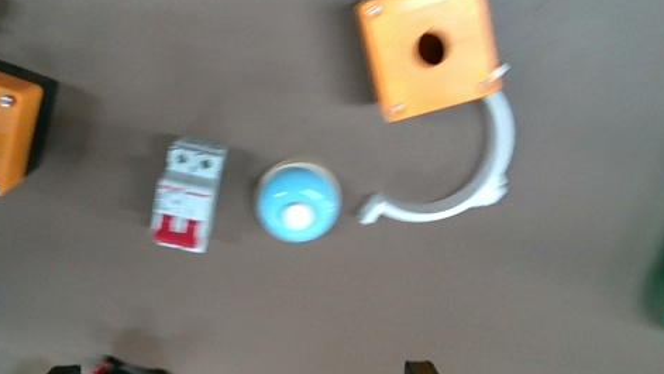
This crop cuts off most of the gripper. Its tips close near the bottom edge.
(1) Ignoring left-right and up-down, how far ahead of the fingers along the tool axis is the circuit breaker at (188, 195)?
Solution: 0.21 m
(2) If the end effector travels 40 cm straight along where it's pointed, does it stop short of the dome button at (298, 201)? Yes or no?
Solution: No
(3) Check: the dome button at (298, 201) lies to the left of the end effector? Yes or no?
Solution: No
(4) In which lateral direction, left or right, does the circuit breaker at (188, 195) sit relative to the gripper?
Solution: Left
